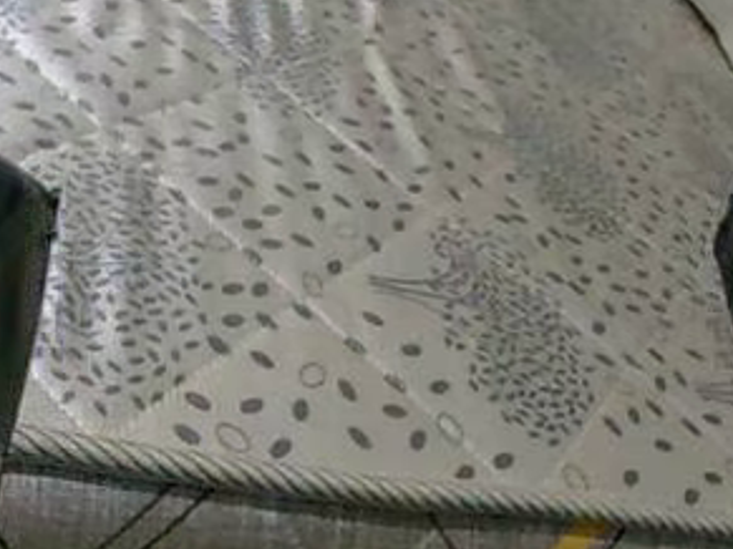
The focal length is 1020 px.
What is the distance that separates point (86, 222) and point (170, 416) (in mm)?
79

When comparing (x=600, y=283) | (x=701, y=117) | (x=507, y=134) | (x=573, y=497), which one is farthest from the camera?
(x=701, y=117)

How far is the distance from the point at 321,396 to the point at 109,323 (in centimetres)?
7.3

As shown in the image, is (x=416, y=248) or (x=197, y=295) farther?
(x=416, y=248)

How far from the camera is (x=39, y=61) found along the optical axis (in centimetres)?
39.3

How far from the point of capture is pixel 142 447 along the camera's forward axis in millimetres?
292

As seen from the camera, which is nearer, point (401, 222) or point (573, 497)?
point (573, 497)

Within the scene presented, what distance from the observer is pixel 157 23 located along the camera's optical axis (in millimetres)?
451

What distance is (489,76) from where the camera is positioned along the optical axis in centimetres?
56.9

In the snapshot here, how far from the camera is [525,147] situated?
0.528m

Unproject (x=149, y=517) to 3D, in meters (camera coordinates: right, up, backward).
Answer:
(-0.060, -0.067, -0.289)

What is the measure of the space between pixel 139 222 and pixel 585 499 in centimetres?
18.0

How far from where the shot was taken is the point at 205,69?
442 millimetres

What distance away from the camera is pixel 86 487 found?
0.921ft

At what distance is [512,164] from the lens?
1.667 feet

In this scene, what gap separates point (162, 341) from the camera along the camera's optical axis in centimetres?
32.3

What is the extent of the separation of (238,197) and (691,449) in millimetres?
200

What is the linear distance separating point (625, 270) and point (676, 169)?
0.140 metres

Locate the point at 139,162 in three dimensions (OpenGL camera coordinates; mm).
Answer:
(-85, 42, -378)

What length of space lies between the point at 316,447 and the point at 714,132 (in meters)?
0.451

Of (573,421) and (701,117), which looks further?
(701,117)

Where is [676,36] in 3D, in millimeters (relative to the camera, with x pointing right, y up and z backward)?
(240, 185, -781)

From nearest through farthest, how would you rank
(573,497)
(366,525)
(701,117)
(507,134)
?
(366,525), (573,497), (507,134), (701,117)
